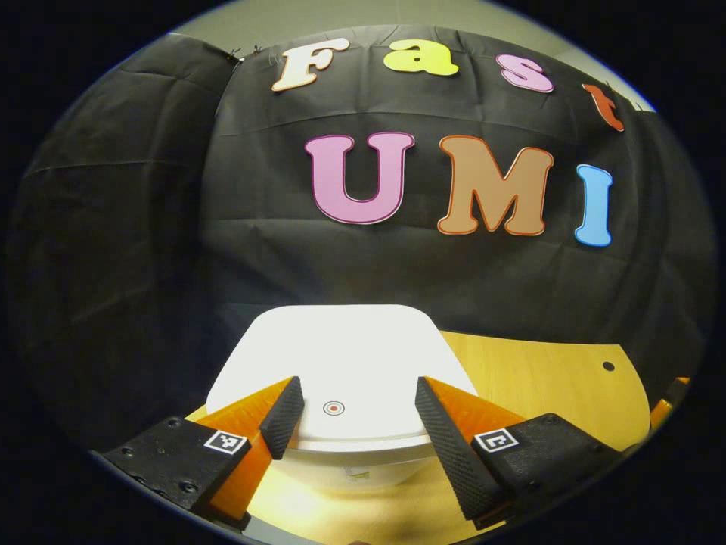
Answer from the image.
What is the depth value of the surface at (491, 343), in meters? 0.59 m
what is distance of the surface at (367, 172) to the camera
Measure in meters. 0.63 m
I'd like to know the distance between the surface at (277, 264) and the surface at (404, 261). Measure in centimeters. 45 cm
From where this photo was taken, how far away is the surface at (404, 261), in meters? 0.71 m
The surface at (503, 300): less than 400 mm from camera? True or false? false
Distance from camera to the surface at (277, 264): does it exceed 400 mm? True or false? true
